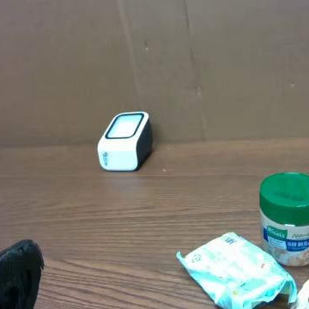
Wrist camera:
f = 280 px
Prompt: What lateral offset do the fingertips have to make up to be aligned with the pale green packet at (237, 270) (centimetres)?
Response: Right: 5.1 cm

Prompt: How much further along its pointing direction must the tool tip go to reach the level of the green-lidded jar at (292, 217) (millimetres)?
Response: 151 mm

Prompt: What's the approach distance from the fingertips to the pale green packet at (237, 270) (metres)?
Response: 0.134 m

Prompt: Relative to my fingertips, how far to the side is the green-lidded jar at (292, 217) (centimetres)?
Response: Right: 10.4 cm

